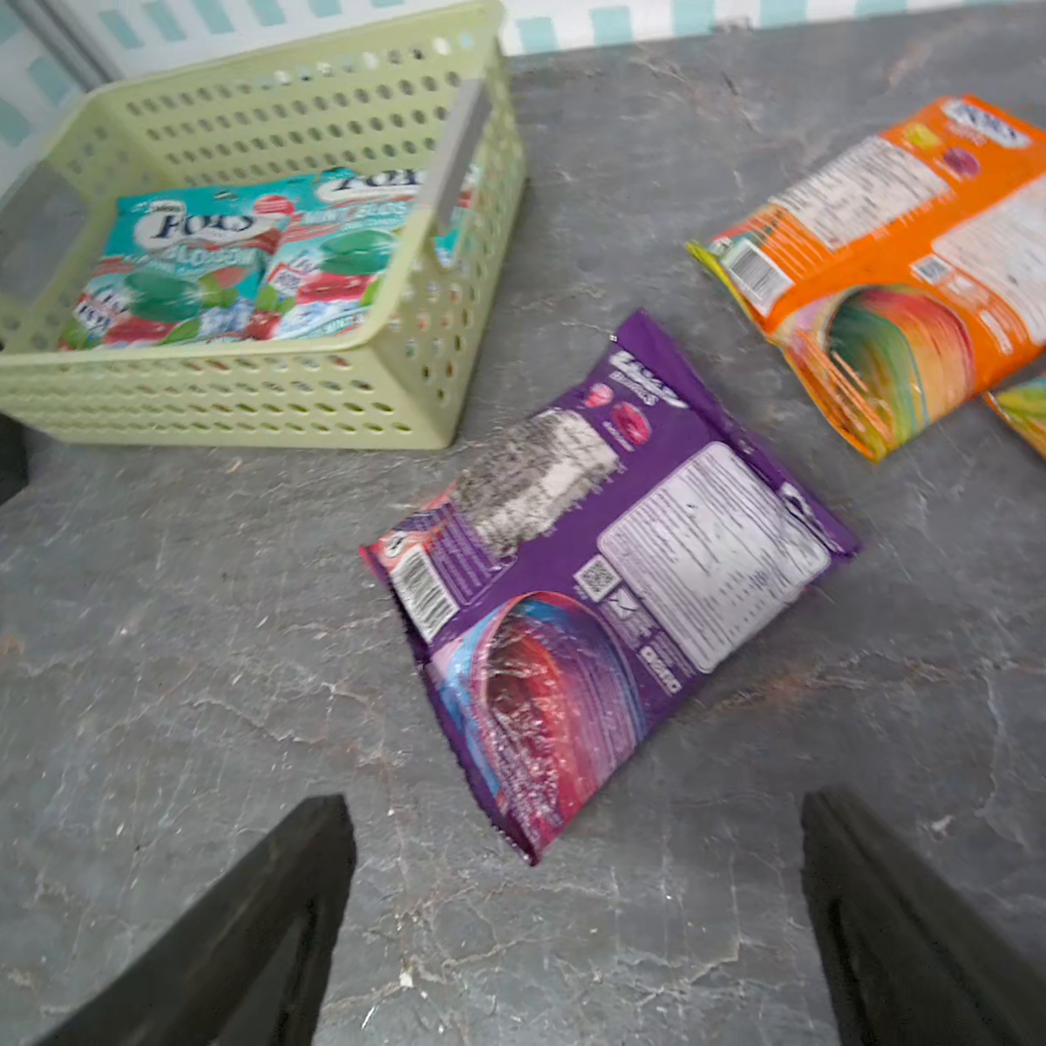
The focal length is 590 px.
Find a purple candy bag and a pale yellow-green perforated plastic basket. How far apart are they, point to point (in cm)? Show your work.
Purple candy bag: pixel (619, 542), depth ≈ 21.6 cm
Pale yellow-green perforated plastic basket: pixel (381, 96), depth ≈ 34.7 cm
Offset across the image ≈ 27.2 cm
Depth offset = 34.7 − 21.6 = 13.1 cm
Distance = √(offset across the image² + depth offset²) = √(27.2² + 13.1²) = 30.2 cm
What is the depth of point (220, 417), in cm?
29.1
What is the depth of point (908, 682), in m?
0.197
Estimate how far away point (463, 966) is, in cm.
19.3
